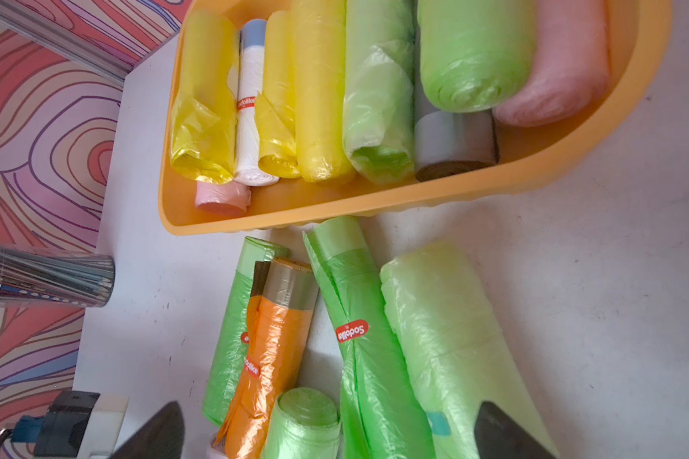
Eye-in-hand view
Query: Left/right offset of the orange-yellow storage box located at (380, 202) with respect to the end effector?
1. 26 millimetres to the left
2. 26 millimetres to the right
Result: 2
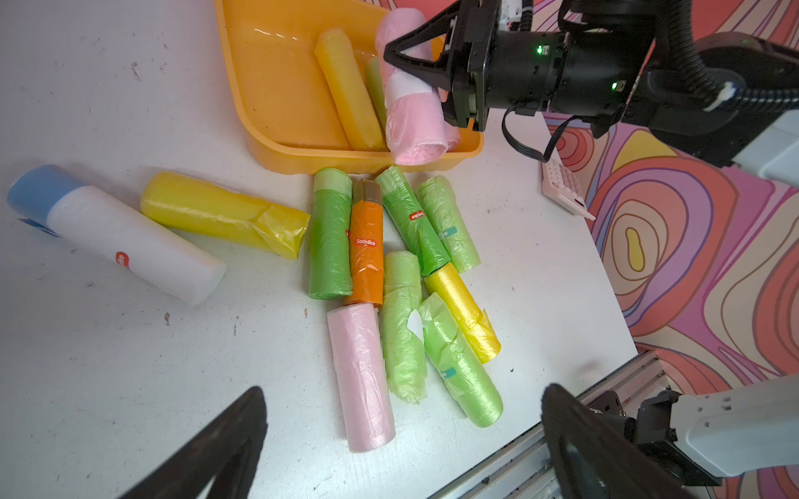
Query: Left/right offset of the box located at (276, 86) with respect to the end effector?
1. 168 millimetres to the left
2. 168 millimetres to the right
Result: 1
